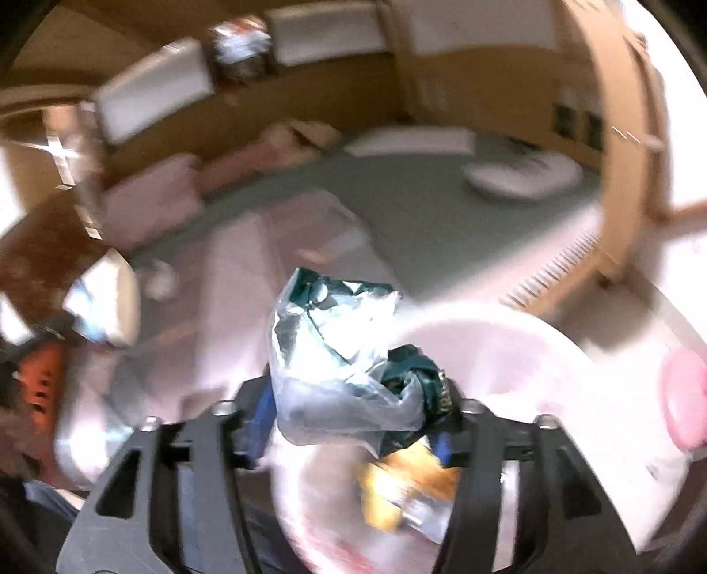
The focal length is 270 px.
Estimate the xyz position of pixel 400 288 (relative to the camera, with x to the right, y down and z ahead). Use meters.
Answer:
(0.074, 0.001, 0.393)

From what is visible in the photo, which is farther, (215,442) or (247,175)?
(247,175)

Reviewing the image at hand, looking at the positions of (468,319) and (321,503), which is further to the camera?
(468,319)

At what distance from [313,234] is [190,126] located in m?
1.242

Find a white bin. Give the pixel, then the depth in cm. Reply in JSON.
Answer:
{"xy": [553, 389], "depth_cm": 19.0}

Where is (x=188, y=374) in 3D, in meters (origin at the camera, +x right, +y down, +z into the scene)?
(-0.241, 0.131, 0.340)

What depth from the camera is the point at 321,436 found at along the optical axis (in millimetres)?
84

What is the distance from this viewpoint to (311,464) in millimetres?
196

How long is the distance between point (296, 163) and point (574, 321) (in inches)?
43.12

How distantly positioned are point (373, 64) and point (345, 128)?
0.483 metres

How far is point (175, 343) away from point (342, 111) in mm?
1527

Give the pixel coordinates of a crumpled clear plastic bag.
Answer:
(336, 353)

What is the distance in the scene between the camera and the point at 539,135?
2.486 ft

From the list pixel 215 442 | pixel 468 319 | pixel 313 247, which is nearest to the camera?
pixel 215 442

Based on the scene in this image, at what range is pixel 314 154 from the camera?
1.067 metres

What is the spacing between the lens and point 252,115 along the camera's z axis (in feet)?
3.997

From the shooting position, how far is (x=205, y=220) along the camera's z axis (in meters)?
0.819

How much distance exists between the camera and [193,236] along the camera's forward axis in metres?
0.733

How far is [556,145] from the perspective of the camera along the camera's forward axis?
2.324 ft
